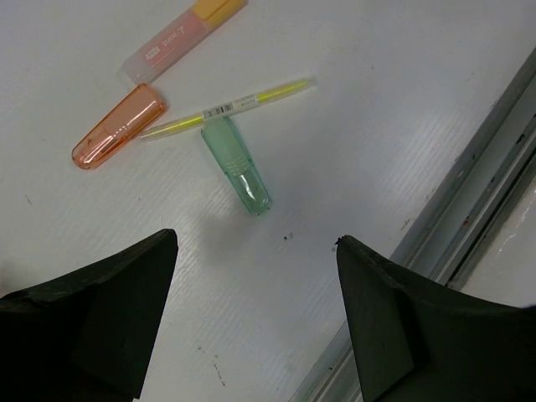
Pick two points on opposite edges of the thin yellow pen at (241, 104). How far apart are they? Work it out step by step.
Actual size ≈ 15.4 cm
Edges: (141, 138), (316, 80)
Apparent size = √((316 - 141)² + (138 - 80)²) = 184 px
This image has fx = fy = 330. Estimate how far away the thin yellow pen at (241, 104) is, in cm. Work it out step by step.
Distance = focal length · actual size / apparent size = 330 · 15.4 / 184 = 27.6 cm
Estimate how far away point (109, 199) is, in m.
0.265
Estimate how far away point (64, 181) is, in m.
0.263
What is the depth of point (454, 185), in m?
0.292
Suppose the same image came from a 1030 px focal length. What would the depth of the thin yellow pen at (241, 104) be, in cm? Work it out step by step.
Distance = focal length · actual size / apparent size = 1030 · 15.4 / 184 = 86.2 cm
